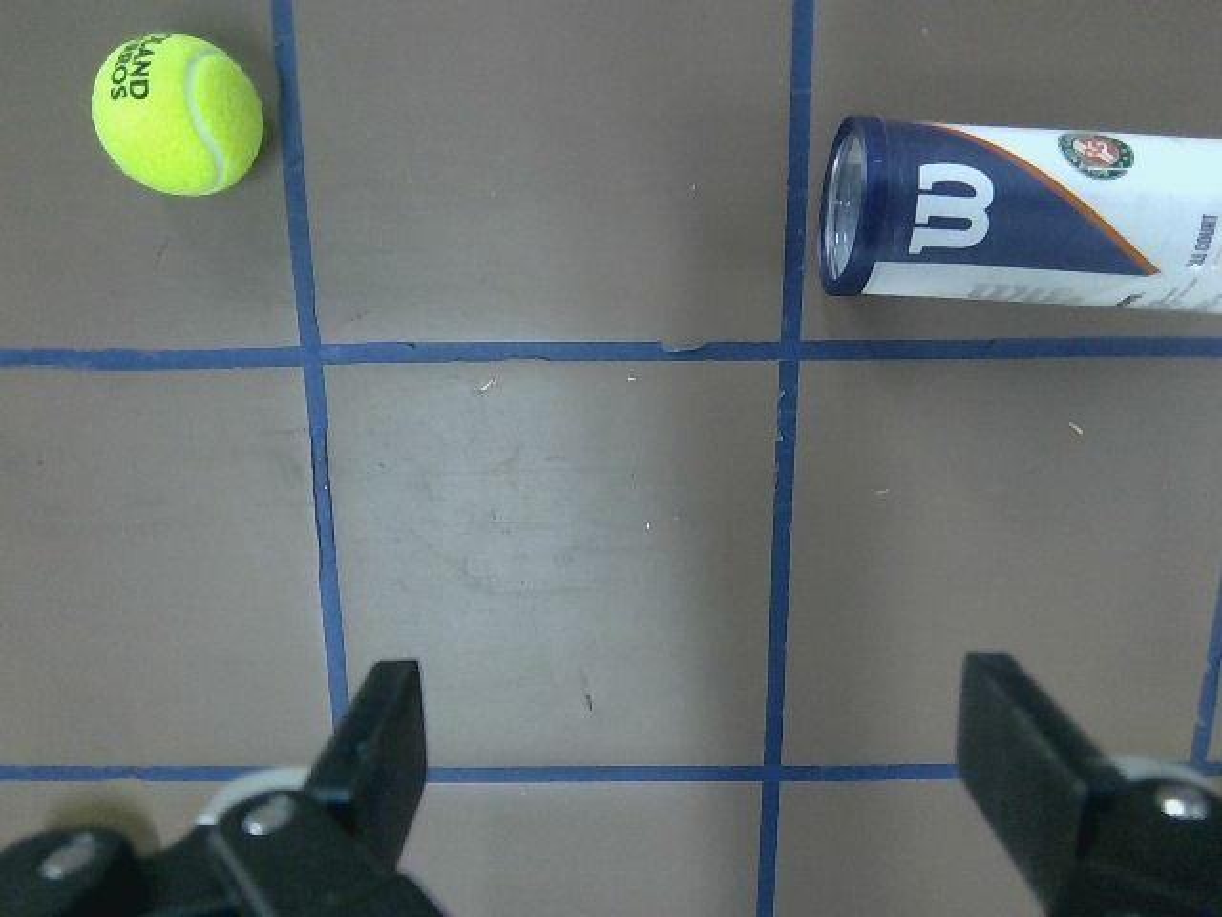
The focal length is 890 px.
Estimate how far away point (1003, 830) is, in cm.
12.7
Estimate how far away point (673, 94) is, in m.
0.41
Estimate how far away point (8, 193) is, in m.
0.42
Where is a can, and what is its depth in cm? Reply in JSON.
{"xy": [961, 211], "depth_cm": 34.8}
